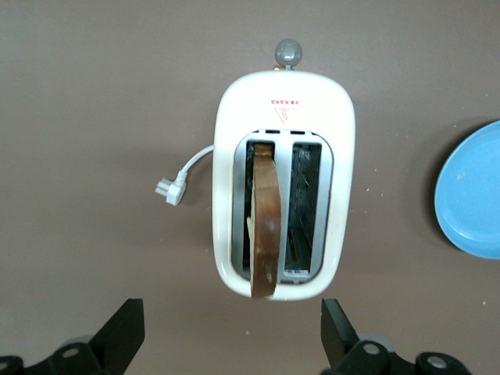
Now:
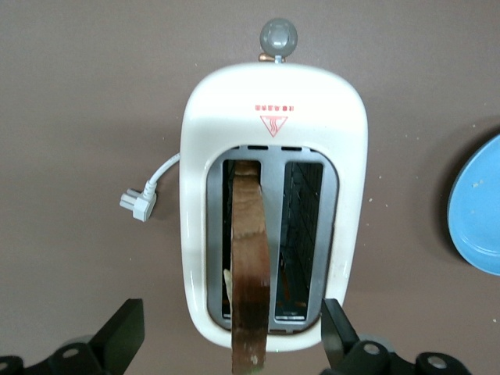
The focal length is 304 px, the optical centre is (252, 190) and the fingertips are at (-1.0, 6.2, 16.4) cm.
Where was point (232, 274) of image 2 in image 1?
[255, 212]
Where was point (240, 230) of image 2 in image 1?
[259, 185]
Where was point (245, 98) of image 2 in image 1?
[264, 94]
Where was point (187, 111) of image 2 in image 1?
[220, 106]
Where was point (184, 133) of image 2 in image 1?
[218, 121]
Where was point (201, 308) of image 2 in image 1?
[226, 261]
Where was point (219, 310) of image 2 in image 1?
[240, 263]
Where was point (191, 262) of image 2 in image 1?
[219, 222]
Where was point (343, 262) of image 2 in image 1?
[338, 222]
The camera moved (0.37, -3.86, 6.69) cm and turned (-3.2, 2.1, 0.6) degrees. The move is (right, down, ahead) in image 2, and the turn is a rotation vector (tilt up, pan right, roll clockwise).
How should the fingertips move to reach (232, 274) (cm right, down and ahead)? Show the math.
Same point in image 1: (255, 212)
Lens distortion: small
Without the rotation = (255, 212) rotated by (3.2, -2.1, -0.6) degrees = (244, 195)
Shift in y = 195 - 274 = -79 px
Pixels from centre = 195 - 190 = 5 px
Depth = (focal length * move down - pixels from centre * move ahead) / shift = (304 * (-3.86) - 5 * 6.69) / (-79) = (-1173.44 - 33.45) / (-79) = -1206.89 / (-79) = 15.3 cm
Right of the camera = (x - centre x) * depth / focal length = (232 - 252) * 15.3 / 304 = -1.0 cm
Down from the camera = (y - centre y) * depth / focal length = (274 - 190) * 15.3 / 304 = 4.2 cm
From the fingertips = (right, down, depth) - fingertips = (-1.0, 4.2, 15.3) - (-1.0, 6.2, 16.4) = (0.0, -2.0, -1.1) cm
Between the fingers? no
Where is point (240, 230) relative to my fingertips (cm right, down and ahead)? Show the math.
Same point in image 1: (259, 185)
Lens distortion: small
Without the rotation = (259, 185) rotated by (3.2, -2.1, -0.6) degrees = (248, 168)
Shift in y = 168 - 230 = -62 px
Pixels from centre = 168 - 190 = -22 px
Depth = (focal length * move down - pixels from centre * move ahead) / shift = (304 * (-3.86) - (-22) * 6.69) / (-62) = (-1173.44 - (-147.18)) / (-62) = -1026.26 / (-62) = 16.6 cm
Right of the camera = (x - centre x) * depth / focal length = (240 - 252) * 16.6 / 304 = -0.7 cm
Down from the camera = (y - centre y) * depth / focal length = (230 - 190) * 16.6 / 304 = 2.2 cm
From the fingertips = (right, down, depth) - fingertips = (-0.7, 2.2, 16.6) - (-1.0, 6.2, 16.4) = (0.3, -4.0, 0.2) cm
Between the fingers? no
